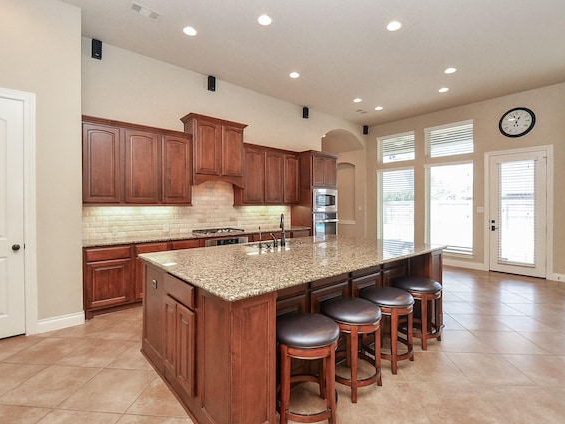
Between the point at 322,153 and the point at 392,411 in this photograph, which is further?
the point at 322,153

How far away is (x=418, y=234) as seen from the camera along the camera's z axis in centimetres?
687

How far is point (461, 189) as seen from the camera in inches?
244

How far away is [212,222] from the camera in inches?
197

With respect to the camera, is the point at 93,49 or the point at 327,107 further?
the point at 327,107

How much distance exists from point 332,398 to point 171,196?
3.37 metres

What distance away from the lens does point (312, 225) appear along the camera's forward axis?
19.0 feet

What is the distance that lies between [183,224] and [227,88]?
2480 millimetres

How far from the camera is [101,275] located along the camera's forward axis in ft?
11.3

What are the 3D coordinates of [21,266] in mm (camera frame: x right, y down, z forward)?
(-2634, 551, 2979)

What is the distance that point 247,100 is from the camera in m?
5.39

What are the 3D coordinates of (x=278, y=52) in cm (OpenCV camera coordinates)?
(-5, -221, 403)

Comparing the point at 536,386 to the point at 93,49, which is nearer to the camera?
the point at 536,386

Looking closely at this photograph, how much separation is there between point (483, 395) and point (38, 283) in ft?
13.5

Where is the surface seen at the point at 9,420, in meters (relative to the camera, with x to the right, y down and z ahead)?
(-1.66, 1.27, 1.80)

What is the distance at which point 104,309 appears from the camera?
3.53 m

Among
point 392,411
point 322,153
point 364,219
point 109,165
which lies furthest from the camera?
point 364,219

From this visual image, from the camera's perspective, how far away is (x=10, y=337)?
2.94m

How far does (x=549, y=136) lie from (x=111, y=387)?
281 inches

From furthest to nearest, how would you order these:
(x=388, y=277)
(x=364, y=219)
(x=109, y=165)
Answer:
1. (x=364, y=219)
2. (x=109, y=165)
3. (x=388, y=277)

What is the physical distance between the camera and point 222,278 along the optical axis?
168 centimetres

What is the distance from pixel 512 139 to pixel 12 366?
7.76 m

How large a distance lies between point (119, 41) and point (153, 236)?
2642 mm
